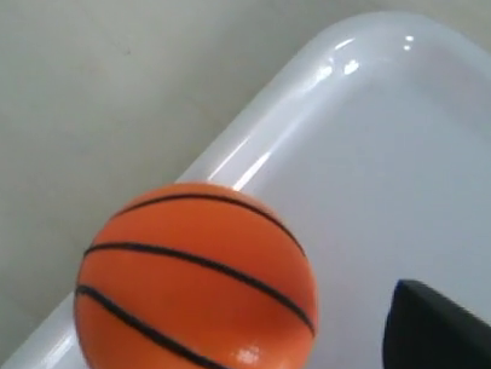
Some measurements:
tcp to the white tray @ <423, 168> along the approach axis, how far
2.9 inches.
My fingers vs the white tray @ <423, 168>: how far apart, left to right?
3.1 inches right.
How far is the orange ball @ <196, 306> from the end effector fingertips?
0.2 inches.
